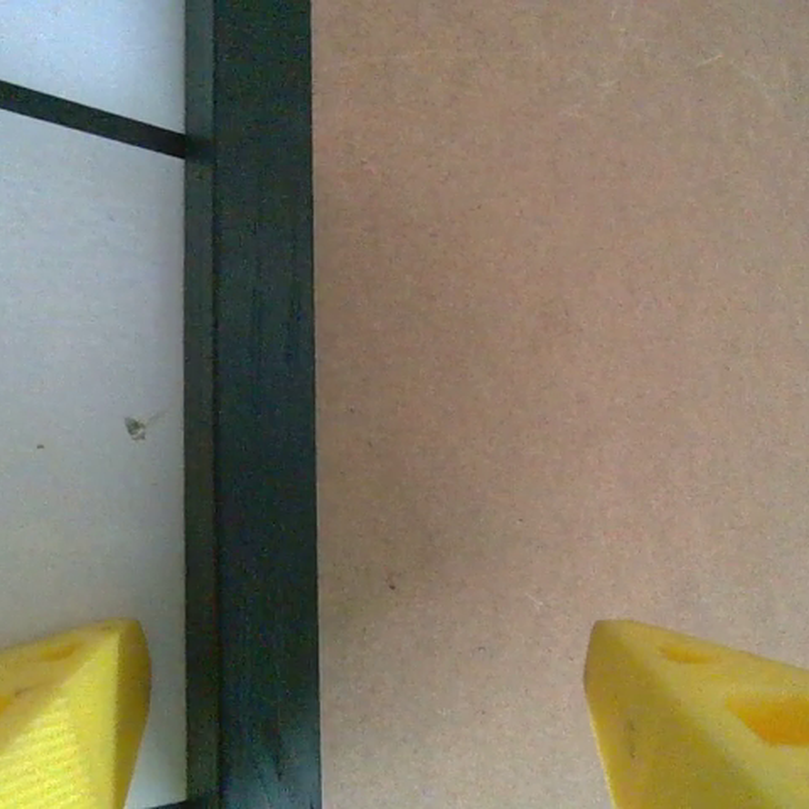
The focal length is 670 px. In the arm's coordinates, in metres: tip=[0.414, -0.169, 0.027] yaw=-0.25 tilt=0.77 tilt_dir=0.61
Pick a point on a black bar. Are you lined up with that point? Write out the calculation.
Black bar: at (250, 341)
Going straight down, the gripper lands at: (308, 626)
Error right in the picture: about -0.014 m
Error up in the picture: about 0.044 m
Picture right, in the arm's axes = (cos(yaw), sin(yaw)) = (cos(-0.25), sin(-0.25)) = (0.969, -0.247)
Picture up, in the arm's axes = (-sin(yaw), cos(yaw)) = (0.247, 0.969)
Move = error right * picture right + error up * picture up = -0.014 * (0.969, -0.247) + 0.044 * (0.247, 0.969) = (-0.003, 0.046) m
New position = tip + move = (0.414, -0.169) + (-0.003, 0.046) = (0.411, -0.123) m
Distance to move = sqrt((-0.003)^2 + 0.046^2) = 0.046 m
Lined up (within 0.02 m)? 0.046 >= 0.02, so no
